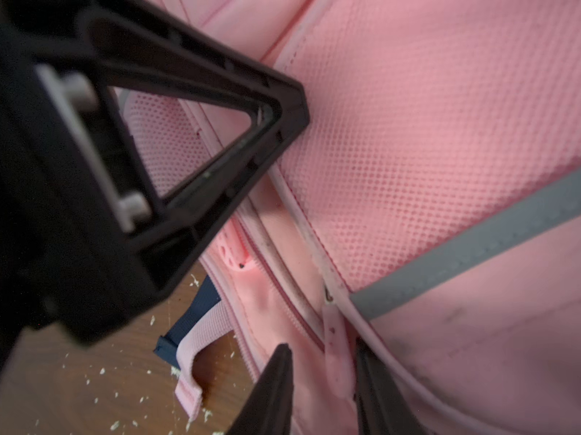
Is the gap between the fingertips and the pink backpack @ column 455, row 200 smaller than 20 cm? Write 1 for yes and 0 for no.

1

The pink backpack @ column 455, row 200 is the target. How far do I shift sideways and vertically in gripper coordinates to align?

right 4.4 cm, up 5.9 cm

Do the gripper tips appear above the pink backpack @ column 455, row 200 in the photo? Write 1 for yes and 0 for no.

0

